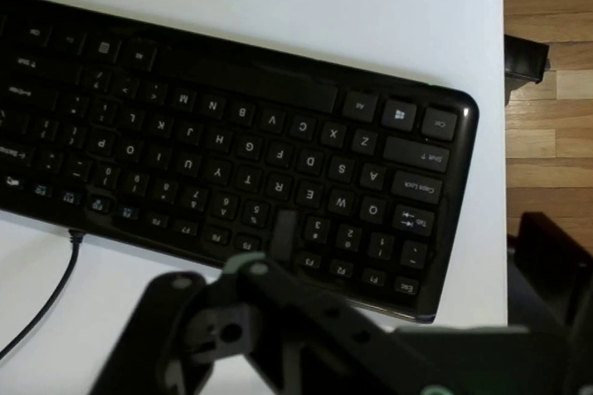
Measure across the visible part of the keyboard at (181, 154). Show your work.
Actual size ~ 13.6 cm
Edge pixels: (160, 251), (207, 36)
Size in the image = sqrt((207 - 160)**2 + (251 - 36)**2) = 220 px
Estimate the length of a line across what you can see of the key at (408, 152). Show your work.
Actual size ~ 3.7 cm
Edge pixels: (385, 147), (448, 161)
Size in the image = sqrt((448 - 385)**2 + (161 - 147)**2) = 65 px
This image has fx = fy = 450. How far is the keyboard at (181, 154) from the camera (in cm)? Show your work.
Depth = focal length * actual size / size in the image = 450 * 13.6 / 220 = 27.8 cm
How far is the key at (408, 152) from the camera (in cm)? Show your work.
Depth = focal length * actual size / size in the image = 450 * 3.7 / 65 = 25.6 cm
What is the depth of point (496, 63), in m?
0.27
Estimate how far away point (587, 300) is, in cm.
9.7
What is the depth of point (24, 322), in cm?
29.5
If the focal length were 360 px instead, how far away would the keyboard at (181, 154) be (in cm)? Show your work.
Depth = focal length * actual size / size in the image = 360 * 13.6 / 220 = 22.3 cm
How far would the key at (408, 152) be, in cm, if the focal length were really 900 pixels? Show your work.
Depth = focal length * actual size / size in the image = 900 * 3.7 / 65 = 51.2 cm
